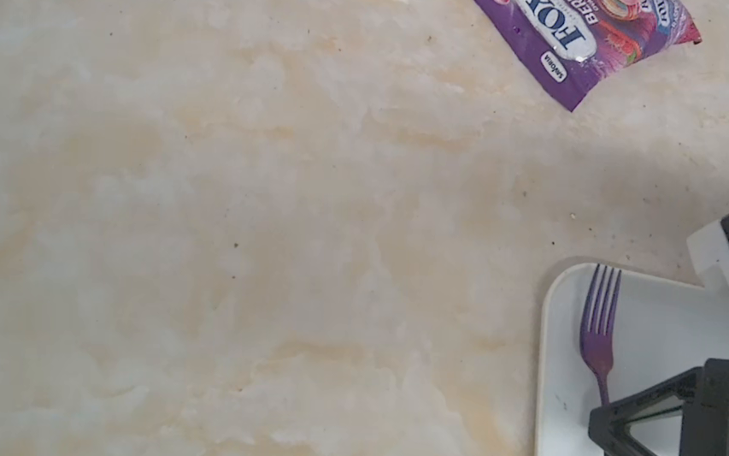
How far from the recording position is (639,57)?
393mm

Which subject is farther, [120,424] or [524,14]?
[524,14]

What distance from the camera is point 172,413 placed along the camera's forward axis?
30.2 cm

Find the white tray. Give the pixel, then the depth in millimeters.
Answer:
(544, 446), 319 millimeters

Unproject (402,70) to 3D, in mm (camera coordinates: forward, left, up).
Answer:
(383, -28, 101)

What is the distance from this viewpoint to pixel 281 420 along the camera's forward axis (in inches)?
12.10

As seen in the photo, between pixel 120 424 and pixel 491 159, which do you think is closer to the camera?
pixel 120 424

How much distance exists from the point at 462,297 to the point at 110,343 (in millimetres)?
189

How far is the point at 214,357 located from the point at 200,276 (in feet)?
0.134

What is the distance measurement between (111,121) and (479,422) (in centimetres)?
26.3

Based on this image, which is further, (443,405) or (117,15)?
(117,15)

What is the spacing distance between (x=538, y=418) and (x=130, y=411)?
0.695ft

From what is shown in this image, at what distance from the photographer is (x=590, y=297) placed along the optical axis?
1.109ft

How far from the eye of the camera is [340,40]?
0.384m

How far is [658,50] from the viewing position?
1.319 ft

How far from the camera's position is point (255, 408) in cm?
30.7

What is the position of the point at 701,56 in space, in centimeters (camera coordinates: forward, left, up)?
(43.3, -27.5, 13.1)

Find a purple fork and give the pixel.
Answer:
(596, 331)

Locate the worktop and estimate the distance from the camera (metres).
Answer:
(118, 179), 0.334 metres

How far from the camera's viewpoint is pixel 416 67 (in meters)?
0.386
